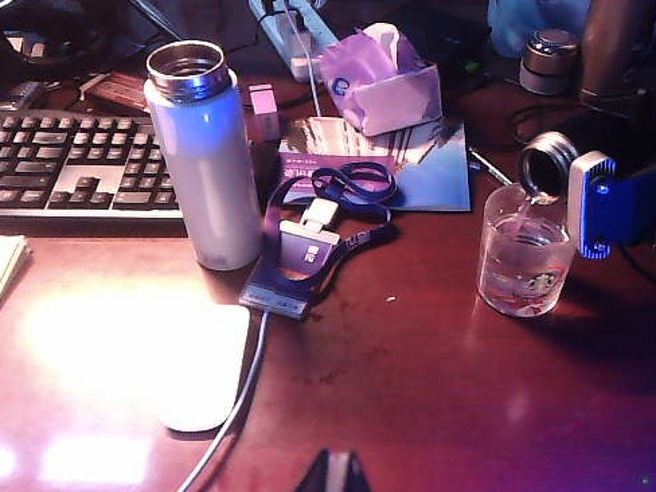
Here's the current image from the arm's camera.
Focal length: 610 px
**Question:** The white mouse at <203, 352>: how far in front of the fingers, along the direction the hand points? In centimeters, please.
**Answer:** 31.0 centimeters from the fingertips.

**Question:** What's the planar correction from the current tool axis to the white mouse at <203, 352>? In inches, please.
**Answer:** To line the gripper up with the white mouse at <203, 352> in its own frame, it should move 5.8 inches left and 10.0 inches down.

